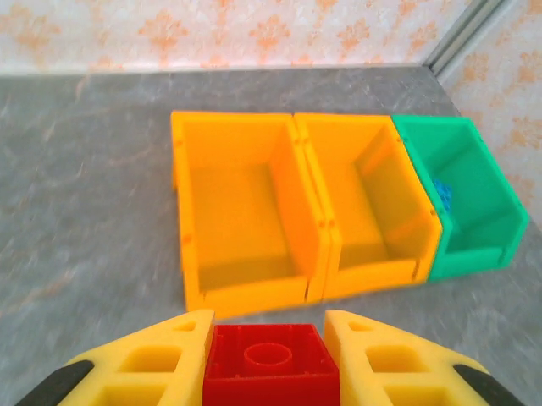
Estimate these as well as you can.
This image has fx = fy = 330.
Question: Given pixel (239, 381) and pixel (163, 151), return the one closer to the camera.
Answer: Between pixel (163, 151) and pixel (239, 381), the nearer to the camera turns out to be pixel (239, 381).

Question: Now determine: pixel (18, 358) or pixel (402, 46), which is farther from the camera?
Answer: Checking pixel (18, 358) against pixel (402, 46), the farther from the camera turns out to be pixel (402, 46).

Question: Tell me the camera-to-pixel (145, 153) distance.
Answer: The camera sees pixel (145, 153) at a depth of 36.3cm.

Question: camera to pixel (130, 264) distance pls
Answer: The distance from the camera to pixel (130, 264) is 30.6cm.

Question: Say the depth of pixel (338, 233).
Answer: Measured from the camera, pixel (338, 233) is 28.4cm away.

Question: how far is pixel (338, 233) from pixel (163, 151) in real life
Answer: As the crow flies, pixel (163, 151) to pixel (338, 233) is 21.2cm.

